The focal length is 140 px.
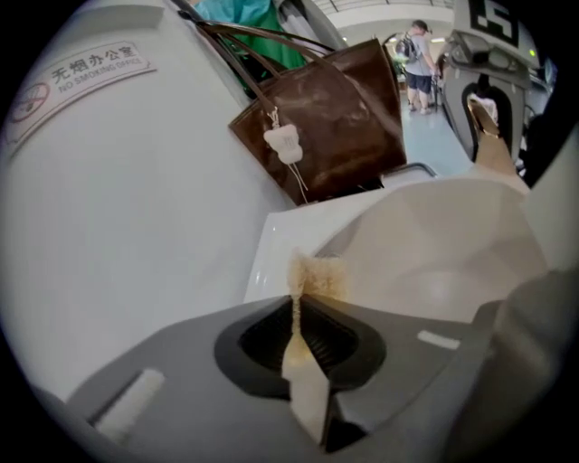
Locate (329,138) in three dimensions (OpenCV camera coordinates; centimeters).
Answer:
(7.8, -18.6, 23.8)

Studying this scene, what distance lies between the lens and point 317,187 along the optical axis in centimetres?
32.0

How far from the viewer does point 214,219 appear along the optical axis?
7.81 inches

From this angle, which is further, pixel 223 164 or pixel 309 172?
pixel 309 172

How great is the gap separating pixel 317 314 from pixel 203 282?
166 mm

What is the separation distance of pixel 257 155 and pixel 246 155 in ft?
0.086

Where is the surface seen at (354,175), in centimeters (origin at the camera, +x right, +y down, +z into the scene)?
(14.9, -13.0, 29.2)

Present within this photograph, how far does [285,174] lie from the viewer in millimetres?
316

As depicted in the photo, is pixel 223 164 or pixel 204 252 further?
pixel 223 164

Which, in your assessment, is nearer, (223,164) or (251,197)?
(223,164)

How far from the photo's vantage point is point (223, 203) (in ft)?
0.711

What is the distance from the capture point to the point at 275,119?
0.751 ft

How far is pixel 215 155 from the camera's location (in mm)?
206

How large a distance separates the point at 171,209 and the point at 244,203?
13.5 centimetres

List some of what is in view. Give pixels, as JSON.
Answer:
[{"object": "handle", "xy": [492, 149]}]

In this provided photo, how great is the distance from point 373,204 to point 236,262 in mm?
218

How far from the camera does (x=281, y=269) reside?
19.9 centimetres

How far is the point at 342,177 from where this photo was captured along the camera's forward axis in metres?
0.299
